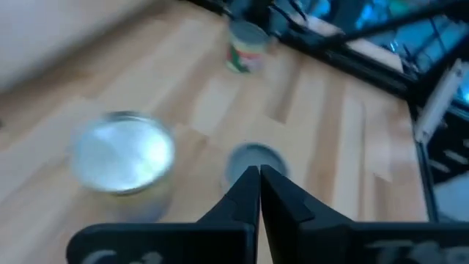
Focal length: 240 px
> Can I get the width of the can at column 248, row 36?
60 millimeters
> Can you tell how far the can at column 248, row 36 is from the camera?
381 millimeters
